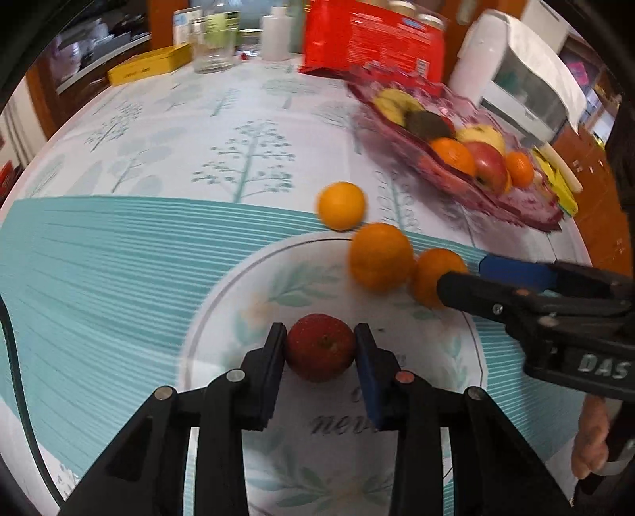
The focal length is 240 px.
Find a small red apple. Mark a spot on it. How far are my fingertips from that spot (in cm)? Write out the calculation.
Where the fingertips would meet: at (315, 332), depth ≈ 13.1 cm
Small red apple: at (320, 347), depth ≈ 10.0 cm
Ahead = object depth - fingertip depth = 10.0 - 13.1 = -3.1 cm
Right of the fingertips ≈ 0.2 cm
Down from the fingertips ≈ -0.1 cm
Total distance = √(ahead² + right² + down²) = √((-3.1)² + 0.2² + (-0.1)²) = 3.1 cm
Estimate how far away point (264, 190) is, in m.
0.178
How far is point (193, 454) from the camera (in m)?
0.091
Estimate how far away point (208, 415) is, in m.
0.057
